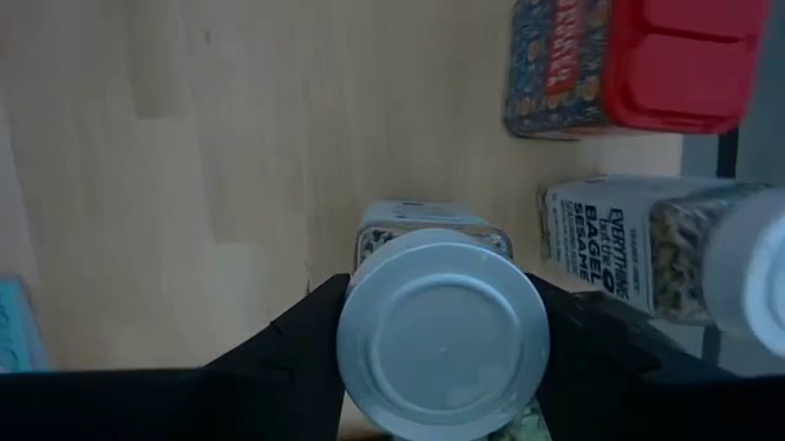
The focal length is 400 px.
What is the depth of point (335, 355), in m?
0.081
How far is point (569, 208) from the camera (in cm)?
17.3
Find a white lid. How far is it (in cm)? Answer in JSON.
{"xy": [745, 250], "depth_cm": 10.1}
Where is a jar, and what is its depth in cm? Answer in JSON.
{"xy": [628, 66], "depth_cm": 11.3}
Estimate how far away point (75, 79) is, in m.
0.289
